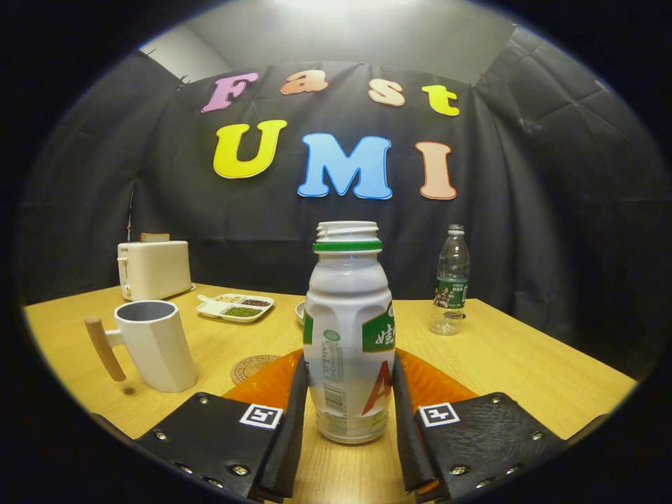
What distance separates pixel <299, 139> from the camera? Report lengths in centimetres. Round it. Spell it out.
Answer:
seventy centimetres
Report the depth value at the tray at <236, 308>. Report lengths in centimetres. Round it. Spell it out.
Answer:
forty-three centimetres
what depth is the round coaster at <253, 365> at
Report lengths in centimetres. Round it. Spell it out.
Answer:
twenty-three centimetres
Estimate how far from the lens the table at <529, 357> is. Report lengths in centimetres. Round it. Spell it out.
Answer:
twenty-three centimetres
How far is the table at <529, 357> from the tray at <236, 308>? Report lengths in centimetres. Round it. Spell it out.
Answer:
fifty-five centimetres
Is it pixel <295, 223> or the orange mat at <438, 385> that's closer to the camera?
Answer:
the orange mat at <438, 385>
